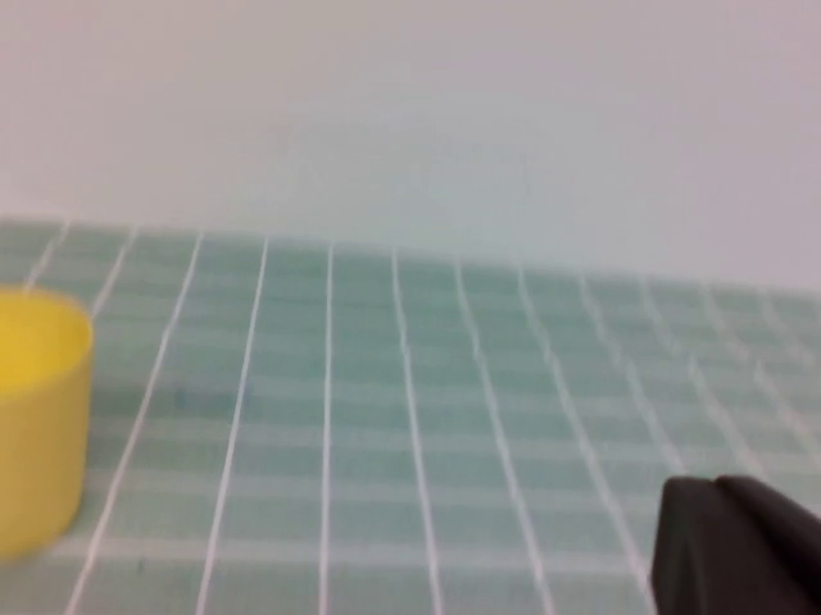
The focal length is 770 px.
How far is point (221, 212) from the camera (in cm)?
59.0
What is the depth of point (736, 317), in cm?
60.0
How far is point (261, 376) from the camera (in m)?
0.452
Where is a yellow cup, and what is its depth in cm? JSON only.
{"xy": [39, 415], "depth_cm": 28.8}
